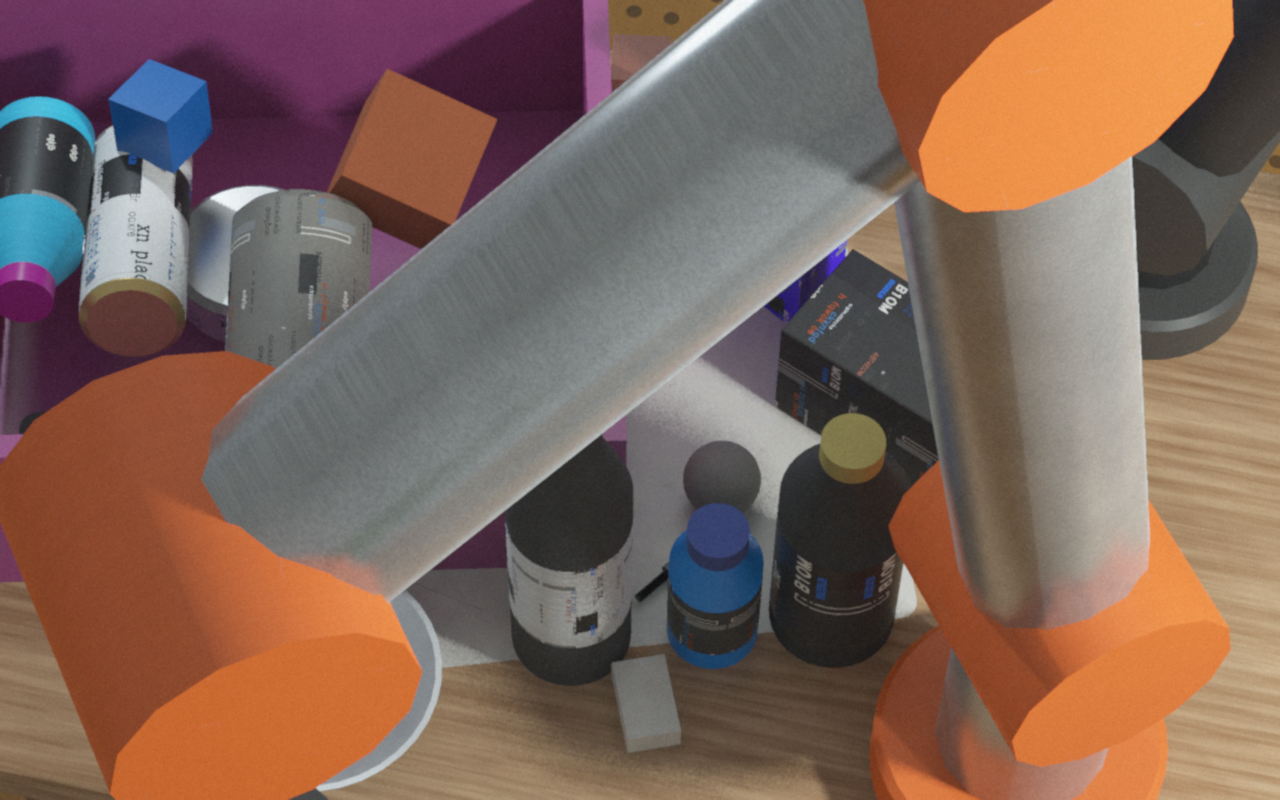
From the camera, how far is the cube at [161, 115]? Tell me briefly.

Around 162 cm.

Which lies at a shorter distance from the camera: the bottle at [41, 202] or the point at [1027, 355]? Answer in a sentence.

The point at [1027, 355] is nearer.

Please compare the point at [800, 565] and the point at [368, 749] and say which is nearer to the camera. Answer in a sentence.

The closer one is the point at [368, 749].

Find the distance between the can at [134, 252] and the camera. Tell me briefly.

Depth: 160 cm.

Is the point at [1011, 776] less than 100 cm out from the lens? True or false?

False.

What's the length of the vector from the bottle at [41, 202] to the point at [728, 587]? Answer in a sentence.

My estimate is 40 cm.

